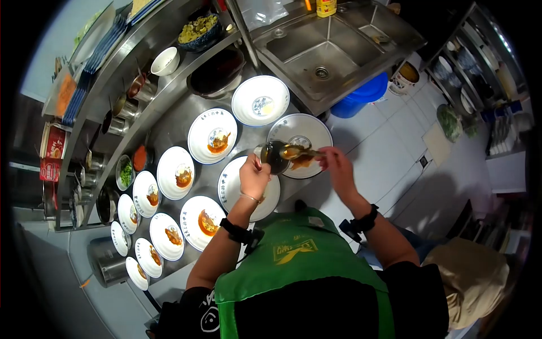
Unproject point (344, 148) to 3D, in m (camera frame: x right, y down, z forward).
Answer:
(0.609, -0.185, 1.430)

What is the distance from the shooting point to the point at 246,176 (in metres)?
0.429

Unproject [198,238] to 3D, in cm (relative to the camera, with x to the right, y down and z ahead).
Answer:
(-35.0, 31.5, 69.6)

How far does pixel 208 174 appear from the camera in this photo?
783 millimetres

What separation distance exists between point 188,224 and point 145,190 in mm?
391

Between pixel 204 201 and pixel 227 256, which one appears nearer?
pixel 227 256

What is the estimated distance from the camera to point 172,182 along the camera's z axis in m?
0.757

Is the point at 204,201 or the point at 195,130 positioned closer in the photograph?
the point at 195,130

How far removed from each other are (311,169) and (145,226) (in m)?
1.007

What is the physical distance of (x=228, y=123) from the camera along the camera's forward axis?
759mm

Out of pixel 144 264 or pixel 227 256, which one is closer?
pixel 227 256

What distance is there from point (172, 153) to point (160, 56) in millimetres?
479

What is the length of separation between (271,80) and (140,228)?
113.7cm

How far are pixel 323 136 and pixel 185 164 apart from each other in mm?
662

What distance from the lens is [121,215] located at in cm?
79.9

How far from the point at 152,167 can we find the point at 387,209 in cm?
173.1

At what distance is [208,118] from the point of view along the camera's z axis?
73.8cm

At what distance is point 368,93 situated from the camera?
968 mm

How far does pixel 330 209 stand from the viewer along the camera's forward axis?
1.349 meters

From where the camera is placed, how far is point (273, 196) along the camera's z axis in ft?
2.084

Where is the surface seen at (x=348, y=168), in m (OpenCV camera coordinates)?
(0.173, -0.003, 0.384)
